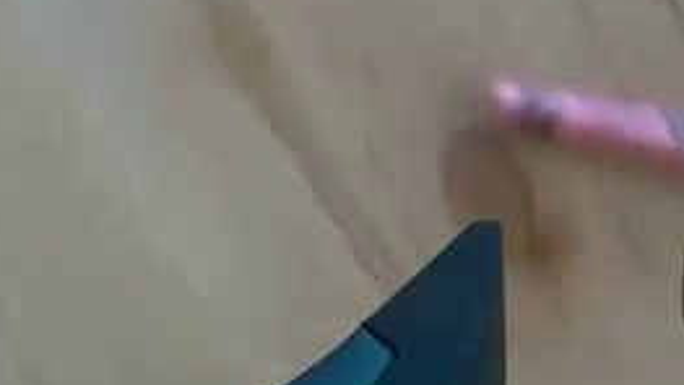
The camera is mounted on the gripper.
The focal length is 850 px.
From where the camera stands, is the spot at (x=654, y=193) or the spot at (x=29, y=279) closer?
[A] the spot at (x=654, y=193)
[B] the spot at (x=29, y=279)
[A] the spot at (x=654, y=193)
how far away is the spot at (x=14, y=214) from the spot at (x=29, y=279)
1.5 cm
Give me the range from the camera to the spot at (x=422, y=305).
[A] 3.9 cm
[B] 8.2 cm
[C] 5.6 cm
[D] 11.9 cm
[B] 8.2 cm
Which one's further back, the spot at (x=14, y=214) or the spot at (x=347, y=251)?
[A] the spot at (x=14, y=214)
[B] the spot at (x=347, y=251)
[A] the spot at (x=14, y=214)
Seen from the camera, which is farther off, the spot at (x=149, y=136) or the spot at (x=456, y=45)?
[A] the spot at (x=149, y=136)
[B] the spot at (x=456, y=45)
[A] the spot at (x=149, y=136)
Estimate the distance that separates the spot at (x=456, y=45) and the spot at (x=654, y=193).
[A] 32.3 cm
[B] 4.7 cm
[C] 8.9 cm
[D] 17.0 cm
[B] 4.7 cm
Say how far the spot at (x=422, y=305) is from the spot at (x=149, y=136).
[A] 1.3 cm
[B] 11.8 cm
[C] 5.6 cm
[D] 2.7 cm
[B] 11.8 cm
